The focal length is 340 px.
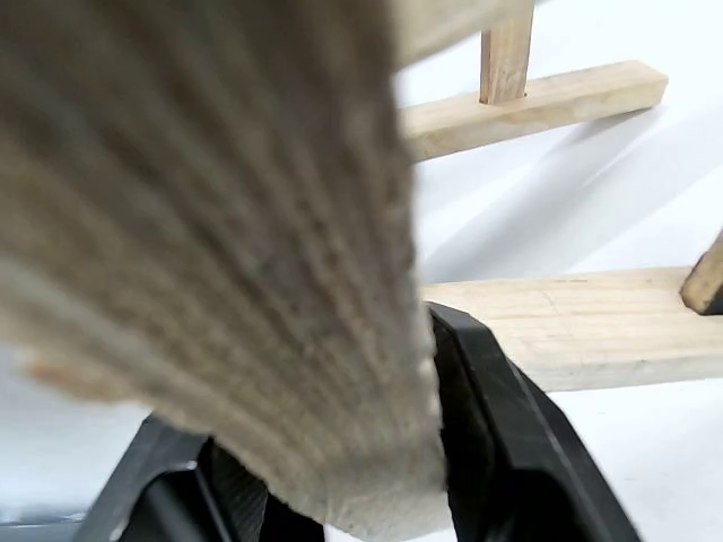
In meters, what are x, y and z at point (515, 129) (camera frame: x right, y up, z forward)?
(0.103, 0.107, 0.227)

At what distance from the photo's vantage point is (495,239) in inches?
10.19

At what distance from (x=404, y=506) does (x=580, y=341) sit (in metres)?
0.07

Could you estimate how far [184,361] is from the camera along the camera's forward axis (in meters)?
0.05

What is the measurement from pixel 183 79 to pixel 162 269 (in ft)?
0.07

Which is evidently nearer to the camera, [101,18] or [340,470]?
[101,18]

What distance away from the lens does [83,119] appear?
0.04 metres

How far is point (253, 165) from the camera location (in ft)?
0.13

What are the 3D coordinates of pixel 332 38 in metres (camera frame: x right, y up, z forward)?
(-0.003, 0.028, 0.037)

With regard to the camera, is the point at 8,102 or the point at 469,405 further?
the point at 469,405

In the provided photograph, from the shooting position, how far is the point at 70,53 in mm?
36

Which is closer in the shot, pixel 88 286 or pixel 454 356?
pixel 88 286

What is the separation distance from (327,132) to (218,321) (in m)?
0.03

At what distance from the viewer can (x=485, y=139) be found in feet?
0.74

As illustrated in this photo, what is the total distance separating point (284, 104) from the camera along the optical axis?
0.04 meters

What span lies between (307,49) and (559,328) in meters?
0.10

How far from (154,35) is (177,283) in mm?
27

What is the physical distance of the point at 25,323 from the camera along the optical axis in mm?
43

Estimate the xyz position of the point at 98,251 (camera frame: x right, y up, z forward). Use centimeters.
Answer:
(-3.2, 0.5, 4.2)

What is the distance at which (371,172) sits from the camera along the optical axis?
0.04 m

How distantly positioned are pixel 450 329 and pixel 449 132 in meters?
0.19
